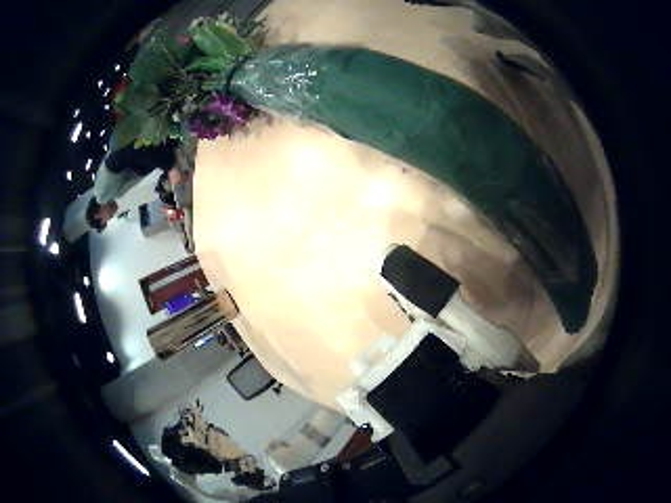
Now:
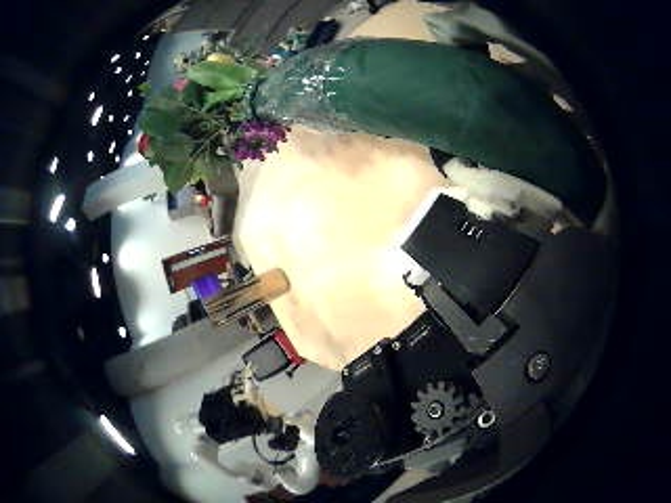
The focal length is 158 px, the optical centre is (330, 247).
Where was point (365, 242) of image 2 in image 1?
[276, 264]
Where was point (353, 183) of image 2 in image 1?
[249, 179]
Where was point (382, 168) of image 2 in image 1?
[273, 145]
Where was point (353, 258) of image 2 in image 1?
[271, 286]
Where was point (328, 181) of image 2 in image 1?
[231, 182]
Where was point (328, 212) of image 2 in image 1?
[237, 224]
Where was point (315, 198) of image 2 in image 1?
[226, 206]
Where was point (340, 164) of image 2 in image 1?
[237, 156]
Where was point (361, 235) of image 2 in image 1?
[270, 255]
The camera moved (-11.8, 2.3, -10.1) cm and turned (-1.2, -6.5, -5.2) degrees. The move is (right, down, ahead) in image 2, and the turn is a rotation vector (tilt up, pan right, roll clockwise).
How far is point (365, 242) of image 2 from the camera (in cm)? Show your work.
In image 1: (276, 264)
Lens distortion: small
Corrected for the turn = (276, 264) rotated by (1.2, 6.5, 5.2) degrees = (294, 256)
Shift in x = 294 - 365 = -71 px
Pixels from centre = 294 - 330 = -36 px
Depth = (focal length * move right - pixels from centre * move ahead) / shift = (158 * (-11.8) - (-36) * (-10.1)) / (-71) = (-1864.4 - 363.6) / (-71) = -2228 / (-71) = 31.4 cm
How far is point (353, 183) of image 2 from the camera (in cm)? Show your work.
In image 1: (249, 179)
Lens distortion: too large to triangulate
Depth by eye ≈ 28.8 cm
